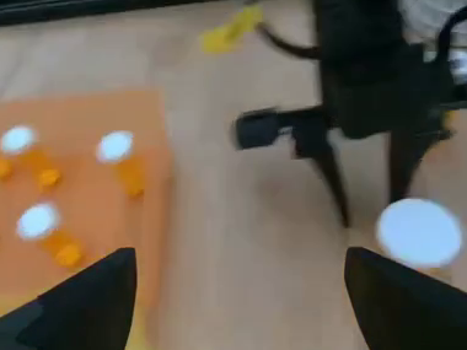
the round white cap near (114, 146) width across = 27 mm.
